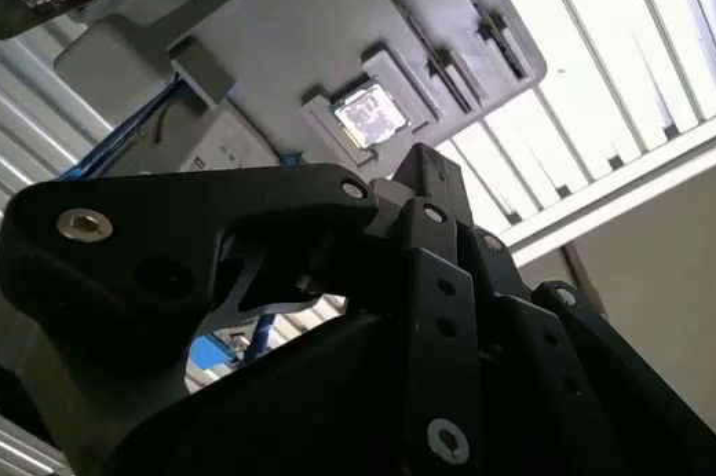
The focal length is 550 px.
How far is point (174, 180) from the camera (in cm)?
8.7
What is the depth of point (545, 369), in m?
0.08
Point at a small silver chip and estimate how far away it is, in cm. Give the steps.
Location: (371, 116)
Edge pixels: (354, 93), (386, 139)
Apparent span = √((386 − 354)² + (139 − 93)²) = 56 px
Physical span ≈ 3.4 cm
Depth = focal length × physical span / apparent span = 550 × 3.4 / 56 = 33.4 cm
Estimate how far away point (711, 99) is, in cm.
34.7
